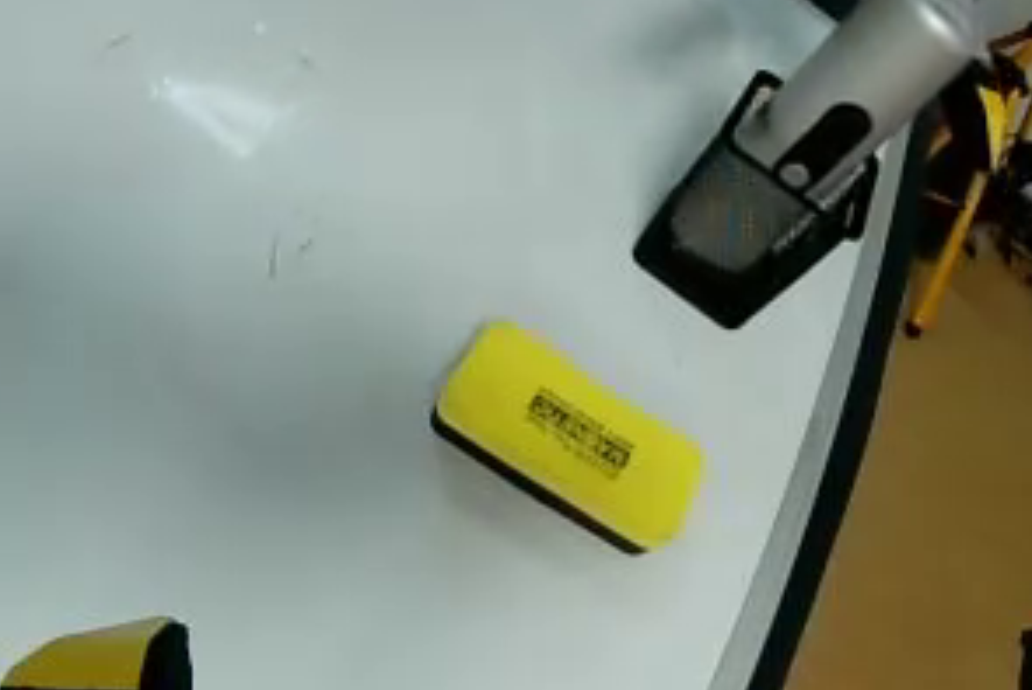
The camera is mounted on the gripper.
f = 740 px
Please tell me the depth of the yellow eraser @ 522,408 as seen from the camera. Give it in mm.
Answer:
295 mm
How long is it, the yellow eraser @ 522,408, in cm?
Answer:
11.2 cm
